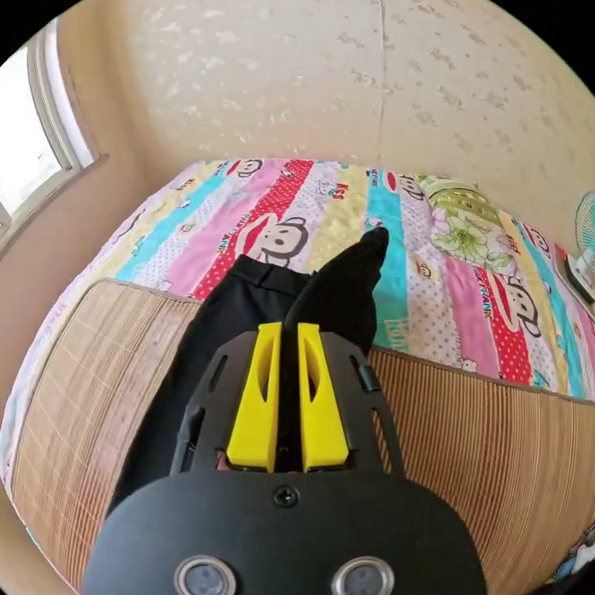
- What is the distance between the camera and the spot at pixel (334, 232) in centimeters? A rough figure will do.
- 56 cm.
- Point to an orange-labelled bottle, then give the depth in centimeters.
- This image doesn't seem to have an orange-labelled bottle in it.
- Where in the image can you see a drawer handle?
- No drawer handle in view, so I can't say.
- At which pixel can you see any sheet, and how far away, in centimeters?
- (455, 291), 44 cm
